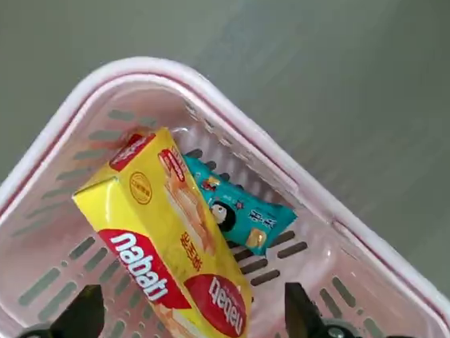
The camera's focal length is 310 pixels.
Operator: If the hand keeps moving straight where it points, how far until the fingertips are level with the long yellow pack @ (176, 256)? (Unit: centimeters) Round it.
Robot: 6
Operator: What translation, sideways and vertical only, points the jaws at the small teal packet @ (236, 211)? (Unit: centimeters) Round it. Use signs: + is right and down.
Robot: (3, -1)
Operator: Should you shift left or right to be lined up with the long yellow pack @ (176, 256)?
Robot: left
Operator: How far to go forward till I'm level with the small teal packet @ (236, 211)? (Unit: centimeters) Round it.
Robot: 13
